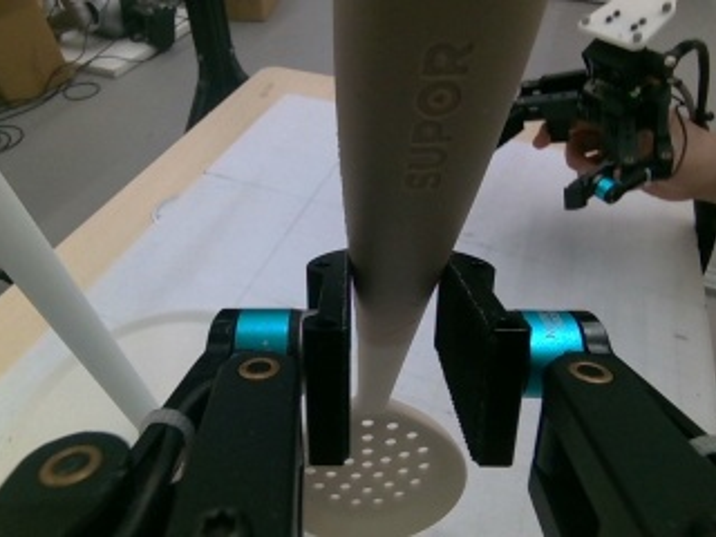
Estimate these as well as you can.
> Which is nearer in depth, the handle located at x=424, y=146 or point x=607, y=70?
handle located at x=424, y=146
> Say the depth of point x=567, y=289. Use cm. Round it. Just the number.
43
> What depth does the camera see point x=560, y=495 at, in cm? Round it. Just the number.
7
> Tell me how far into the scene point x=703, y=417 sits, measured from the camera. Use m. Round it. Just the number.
0.35
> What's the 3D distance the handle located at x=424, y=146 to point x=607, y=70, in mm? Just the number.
368
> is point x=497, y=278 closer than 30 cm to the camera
No
